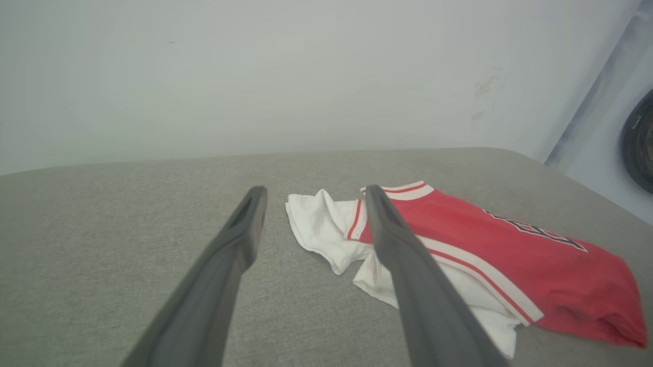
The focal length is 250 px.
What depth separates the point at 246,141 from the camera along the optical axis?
612mm

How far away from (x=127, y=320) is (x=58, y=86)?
0.529 meters

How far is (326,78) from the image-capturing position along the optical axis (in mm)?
592

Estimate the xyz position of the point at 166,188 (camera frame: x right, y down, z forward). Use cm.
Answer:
(-21.0, 1.7, 32.5)

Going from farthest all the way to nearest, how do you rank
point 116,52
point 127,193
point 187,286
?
point 116,52 → point 127,193 → point 187,286

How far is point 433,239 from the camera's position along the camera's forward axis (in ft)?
0.750

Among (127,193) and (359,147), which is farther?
(359,147)

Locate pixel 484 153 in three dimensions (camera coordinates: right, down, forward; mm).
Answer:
(367, -52, 569)

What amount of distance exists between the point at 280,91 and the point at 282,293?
473 millimetres

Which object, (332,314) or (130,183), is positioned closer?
(332,314)

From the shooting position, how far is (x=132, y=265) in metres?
0.222

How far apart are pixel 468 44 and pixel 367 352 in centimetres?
76.4

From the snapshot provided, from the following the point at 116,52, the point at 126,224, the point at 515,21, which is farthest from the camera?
the point at 515,21

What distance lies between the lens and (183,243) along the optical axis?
0.814ft

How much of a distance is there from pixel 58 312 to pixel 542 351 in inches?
15.66

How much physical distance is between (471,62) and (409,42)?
219 mm

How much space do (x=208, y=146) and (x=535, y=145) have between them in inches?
46.51

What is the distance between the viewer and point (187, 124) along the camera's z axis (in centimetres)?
55.2

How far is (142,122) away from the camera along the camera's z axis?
523mm

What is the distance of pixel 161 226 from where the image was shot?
26.4 cm

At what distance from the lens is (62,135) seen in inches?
19.32

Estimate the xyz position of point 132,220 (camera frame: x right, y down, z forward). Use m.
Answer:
(-0.213, 0.049, 0.269)

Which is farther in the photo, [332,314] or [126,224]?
[126,224]
